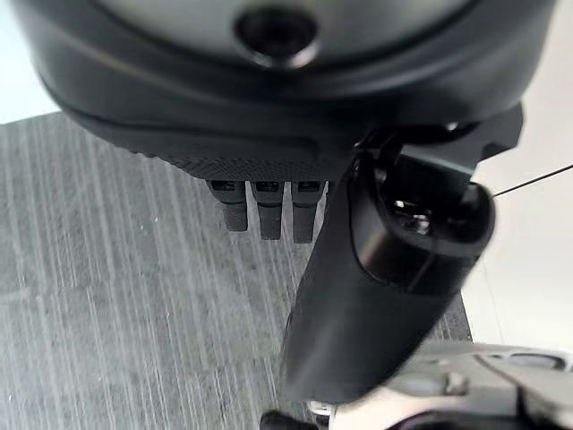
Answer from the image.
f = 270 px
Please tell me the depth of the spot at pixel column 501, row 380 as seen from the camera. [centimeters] 8.6 cm
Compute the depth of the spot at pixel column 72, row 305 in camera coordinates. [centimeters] 56.6 cm
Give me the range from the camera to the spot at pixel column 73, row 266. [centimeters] 57.2 cm
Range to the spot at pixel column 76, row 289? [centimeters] 56.9 cm
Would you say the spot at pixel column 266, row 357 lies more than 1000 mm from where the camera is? No
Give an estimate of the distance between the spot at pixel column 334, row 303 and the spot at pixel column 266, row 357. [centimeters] 57.2 cm
